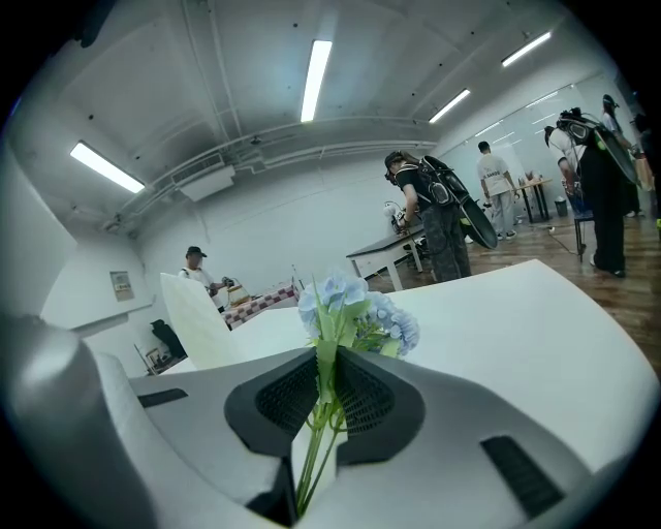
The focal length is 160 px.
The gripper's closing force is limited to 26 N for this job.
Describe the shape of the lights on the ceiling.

They are long, narrow rectangles.

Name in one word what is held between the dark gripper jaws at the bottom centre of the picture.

Flowers

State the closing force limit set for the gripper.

26 N

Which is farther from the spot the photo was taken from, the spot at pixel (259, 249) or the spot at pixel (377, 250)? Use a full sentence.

Between the spot at pixel (259, 249) and the spot at pixel (377, 250), the object deeper in the scene is the spot at pixel (259, 249).

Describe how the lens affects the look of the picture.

The wide fisheye view bends straight lines and leaves the corners dark.

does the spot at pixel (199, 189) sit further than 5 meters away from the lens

No

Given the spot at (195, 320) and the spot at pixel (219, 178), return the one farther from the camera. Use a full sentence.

Of the spot at (195, 320) and the spot at pixel (219, 178), the one sitting further away is the spot at pixel (219, 178).

